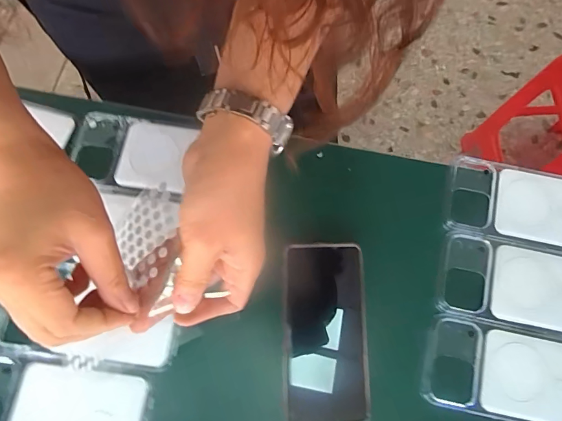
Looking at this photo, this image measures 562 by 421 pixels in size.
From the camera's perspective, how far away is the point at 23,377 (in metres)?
0.354

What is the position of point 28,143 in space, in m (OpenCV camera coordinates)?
(-0.145, -0.038, 0.240)

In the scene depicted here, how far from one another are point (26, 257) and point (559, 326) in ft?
1.360

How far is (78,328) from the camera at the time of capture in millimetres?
236

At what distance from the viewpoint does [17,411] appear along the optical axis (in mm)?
348

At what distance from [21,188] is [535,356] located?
0.411 metres

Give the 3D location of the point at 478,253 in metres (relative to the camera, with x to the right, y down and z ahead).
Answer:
(0.191, 0.042, 0.351)

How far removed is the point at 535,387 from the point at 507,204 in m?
0.170

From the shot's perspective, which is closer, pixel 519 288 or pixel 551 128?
pixel 519 288

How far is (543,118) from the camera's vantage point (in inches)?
48.53

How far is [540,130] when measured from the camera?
1204 mm

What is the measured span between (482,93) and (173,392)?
1337mm

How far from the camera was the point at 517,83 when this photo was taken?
123.6cm

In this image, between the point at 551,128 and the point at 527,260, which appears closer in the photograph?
the point at 527,260

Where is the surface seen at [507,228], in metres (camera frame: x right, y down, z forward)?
(0.222, 0.018, 0.355)

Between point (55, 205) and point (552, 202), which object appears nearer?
point (55, 205)

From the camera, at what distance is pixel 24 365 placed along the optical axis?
14.05 inches

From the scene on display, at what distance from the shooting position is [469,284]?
34.2cm

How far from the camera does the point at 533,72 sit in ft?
4.014

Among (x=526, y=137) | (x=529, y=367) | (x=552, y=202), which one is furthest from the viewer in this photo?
(x=526, y=137)

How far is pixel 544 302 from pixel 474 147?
89.7cm

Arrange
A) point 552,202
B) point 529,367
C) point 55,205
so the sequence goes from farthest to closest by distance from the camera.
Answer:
point 552,202, point 529,367, point 55,205

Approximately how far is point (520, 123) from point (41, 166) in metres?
1.412
